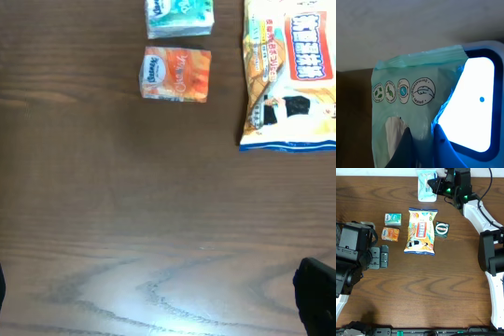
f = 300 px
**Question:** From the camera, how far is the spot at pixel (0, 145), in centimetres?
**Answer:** 33.9 cm.

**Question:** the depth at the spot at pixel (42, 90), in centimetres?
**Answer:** 34.8 cm.

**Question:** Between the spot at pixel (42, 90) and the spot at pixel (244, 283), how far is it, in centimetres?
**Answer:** 31.6 cm.

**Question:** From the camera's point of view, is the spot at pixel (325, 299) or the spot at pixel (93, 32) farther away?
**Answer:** The spot at pixel (93, 32).

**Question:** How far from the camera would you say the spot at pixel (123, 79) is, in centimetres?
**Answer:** 35.1 cm.

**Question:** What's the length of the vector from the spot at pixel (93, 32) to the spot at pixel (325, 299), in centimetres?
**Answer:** 36.4 cm.

